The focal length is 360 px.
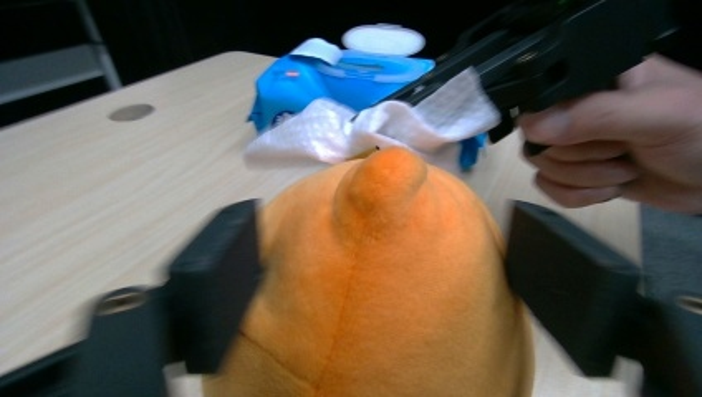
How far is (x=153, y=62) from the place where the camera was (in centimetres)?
160.2

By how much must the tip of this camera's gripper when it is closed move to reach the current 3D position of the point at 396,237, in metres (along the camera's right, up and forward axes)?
(0.001, -0.002, -0.029)

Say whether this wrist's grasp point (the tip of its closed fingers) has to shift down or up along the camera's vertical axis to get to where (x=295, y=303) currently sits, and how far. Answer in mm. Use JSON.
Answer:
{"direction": "down", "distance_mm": 18}

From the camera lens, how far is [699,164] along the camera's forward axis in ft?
0.510

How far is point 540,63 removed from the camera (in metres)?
0.129

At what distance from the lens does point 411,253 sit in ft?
0.277

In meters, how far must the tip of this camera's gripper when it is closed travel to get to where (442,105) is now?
0.054

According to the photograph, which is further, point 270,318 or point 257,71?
point 257,71

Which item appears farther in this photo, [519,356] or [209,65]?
[209,65]

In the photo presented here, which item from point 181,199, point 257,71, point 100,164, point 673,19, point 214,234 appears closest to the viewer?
point 214,234

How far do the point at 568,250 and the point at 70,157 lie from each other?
1.392 ft

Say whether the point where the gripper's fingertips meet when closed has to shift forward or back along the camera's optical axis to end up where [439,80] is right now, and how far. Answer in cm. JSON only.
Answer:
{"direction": "forward", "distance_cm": 4.2}

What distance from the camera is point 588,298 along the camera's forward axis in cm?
6.7

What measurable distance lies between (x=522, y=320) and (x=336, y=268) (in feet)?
0.175

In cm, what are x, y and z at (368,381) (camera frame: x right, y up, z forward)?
(0.4, -4.0, 7.8)

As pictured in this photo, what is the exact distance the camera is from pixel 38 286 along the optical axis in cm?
22.6

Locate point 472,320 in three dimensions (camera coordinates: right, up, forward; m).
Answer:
(0.029, -0.029, 0.084)

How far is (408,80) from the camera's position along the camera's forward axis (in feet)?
1.032

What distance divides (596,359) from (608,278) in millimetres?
17

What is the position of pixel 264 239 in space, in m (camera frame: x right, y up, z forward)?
(-0.025, -0.011, 0.102)

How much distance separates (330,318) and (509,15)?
162mm

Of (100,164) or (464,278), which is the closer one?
(464,278)

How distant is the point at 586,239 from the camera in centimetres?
7.4

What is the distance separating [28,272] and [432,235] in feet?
0.917

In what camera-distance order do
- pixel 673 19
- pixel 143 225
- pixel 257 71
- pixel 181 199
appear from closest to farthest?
pixel 673 19 < pixel 143 225 < pixel 181 199 < pixel 257 71

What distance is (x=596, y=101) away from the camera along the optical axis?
141mm

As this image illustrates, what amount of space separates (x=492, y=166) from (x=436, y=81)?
7.83 inches
